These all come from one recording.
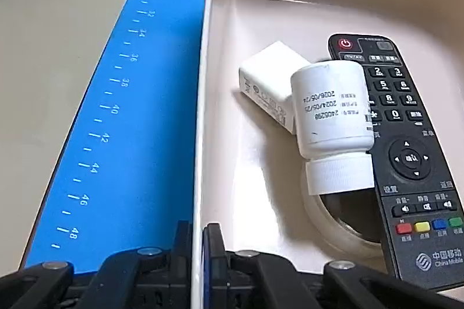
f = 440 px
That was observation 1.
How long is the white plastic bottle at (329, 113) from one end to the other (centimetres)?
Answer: 6.0 cm
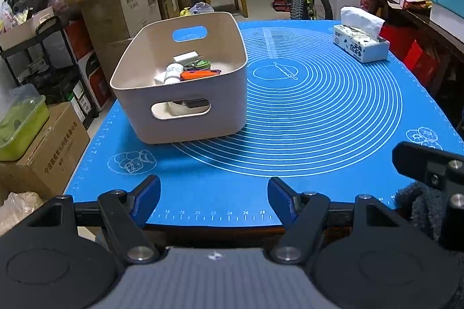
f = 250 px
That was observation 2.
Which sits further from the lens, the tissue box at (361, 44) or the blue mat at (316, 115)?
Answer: The tissue box
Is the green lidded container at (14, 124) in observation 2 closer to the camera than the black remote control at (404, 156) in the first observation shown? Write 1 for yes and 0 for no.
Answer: 0
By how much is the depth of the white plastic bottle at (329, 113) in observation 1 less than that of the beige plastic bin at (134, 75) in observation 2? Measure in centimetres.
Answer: 24.9 cm
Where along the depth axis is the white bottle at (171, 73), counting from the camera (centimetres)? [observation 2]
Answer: 45.1 cm
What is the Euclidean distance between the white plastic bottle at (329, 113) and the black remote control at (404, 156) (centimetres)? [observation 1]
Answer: 5.3 cm
